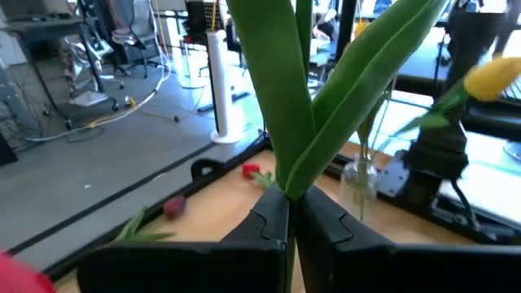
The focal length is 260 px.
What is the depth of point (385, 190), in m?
0.53
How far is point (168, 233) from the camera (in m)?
0.46
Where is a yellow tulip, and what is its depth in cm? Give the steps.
Position in the image: (489, 78)
Edge pixels: (488, 63), (500, 92)
Size in pixels = √((500 - 488)² + (92 - 63)²) = 31 px
Physical size ≈ 2.9 cm
Distance = focal length · physical size / size in pixels = 260 · 2.9 / 31 = 24.3 cm
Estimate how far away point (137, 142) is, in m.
2.45
